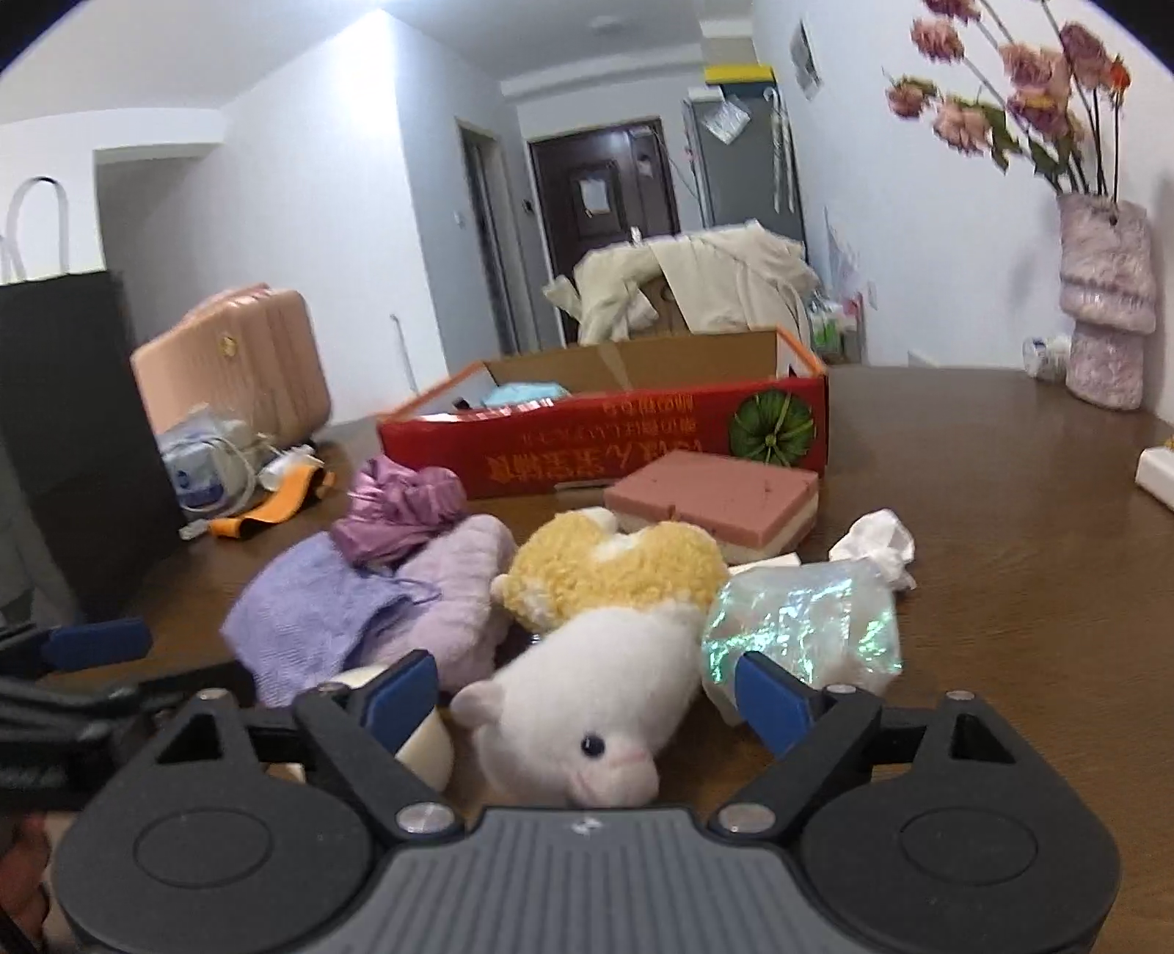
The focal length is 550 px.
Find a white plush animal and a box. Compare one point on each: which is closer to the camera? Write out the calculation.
White plush animal: pixel (572, 723), depth ≈ 14.9 cm
Box: pixel (748, 392), depth ≈ 32.1 cm
Compare the depths: 14.9 < 32.1
Closer: white plush animal
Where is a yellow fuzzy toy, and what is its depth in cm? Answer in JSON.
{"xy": [577, 564], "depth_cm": 20.5}
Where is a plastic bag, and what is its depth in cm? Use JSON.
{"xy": [825, 621], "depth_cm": 14.8}
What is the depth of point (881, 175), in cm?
115.5
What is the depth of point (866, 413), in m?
0.44
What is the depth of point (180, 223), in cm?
250.0
